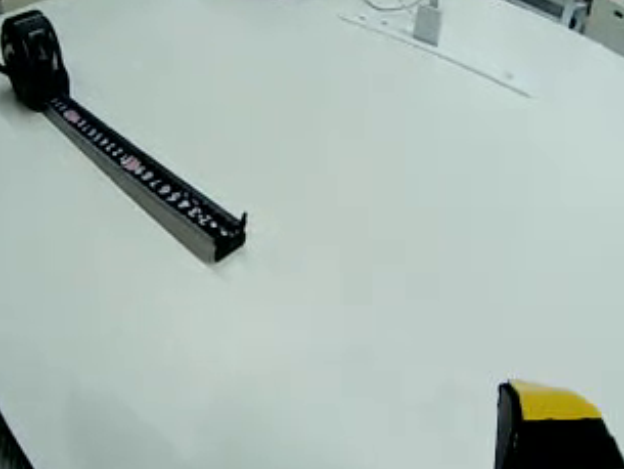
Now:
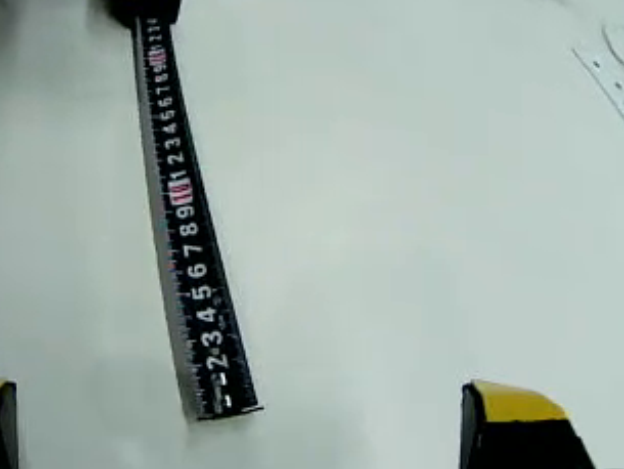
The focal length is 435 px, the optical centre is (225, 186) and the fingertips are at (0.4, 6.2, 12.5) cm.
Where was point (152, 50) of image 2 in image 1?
[66, 114]
